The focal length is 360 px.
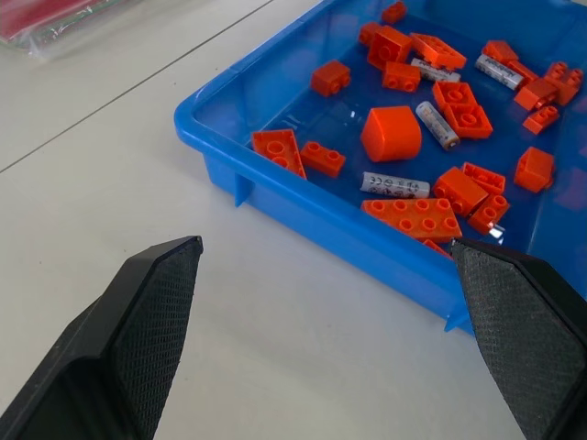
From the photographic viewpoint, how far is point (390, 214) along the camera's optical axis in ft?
0.749

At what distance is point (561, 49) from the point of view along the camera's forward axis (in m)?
0.350

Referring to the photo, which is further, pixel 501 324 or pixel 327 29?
pixel 327 29

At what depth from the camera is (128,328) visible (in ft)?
0.202

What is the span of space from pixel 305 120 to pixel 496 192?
0.484 feet

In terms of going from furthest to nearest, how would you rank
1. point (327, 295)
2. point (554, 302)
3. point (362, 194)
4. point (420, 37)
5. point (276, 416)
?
point (420, 37) > point (362, 194) > point (327, 295) > point (276, 416) > point (554, 302)

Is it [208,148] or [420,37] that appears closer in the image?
[208,148]

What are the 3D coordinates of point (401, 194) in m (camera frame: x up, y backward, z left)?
(0.020, -0.244, -0.073)

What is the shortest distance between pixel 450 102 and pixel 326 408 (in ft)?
0.848

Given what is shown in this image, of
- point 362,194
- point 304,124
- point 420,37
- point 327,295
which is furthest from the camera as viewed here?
point 420,37

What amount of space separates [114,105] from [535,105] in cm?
35.4

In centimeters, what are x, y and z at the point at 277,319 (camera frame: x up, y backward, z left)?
(-5.3, -20.2, 0.9)

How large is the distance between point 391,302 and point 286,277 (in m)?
0.064

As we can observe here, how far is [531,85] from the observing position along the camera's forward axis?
0.314m

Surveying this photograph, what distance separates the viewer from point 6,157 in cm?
24.0

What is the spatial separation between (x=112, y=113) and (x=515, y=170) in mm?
313

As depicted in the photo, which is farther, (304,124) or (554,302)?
(304,124)

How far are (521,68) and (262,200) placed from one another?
28.6 centimetres

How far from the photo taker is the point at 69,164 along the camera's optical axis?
0.243 meters

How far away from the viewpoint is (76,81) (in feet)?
0.957

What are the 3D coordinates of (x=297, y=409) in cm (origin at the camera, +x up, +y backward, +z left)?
(-9.3, -17.9, -0.2)

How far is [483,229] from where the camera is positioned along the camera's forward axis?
0.767 feet

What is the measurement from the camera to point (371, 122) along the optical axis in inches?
10.07
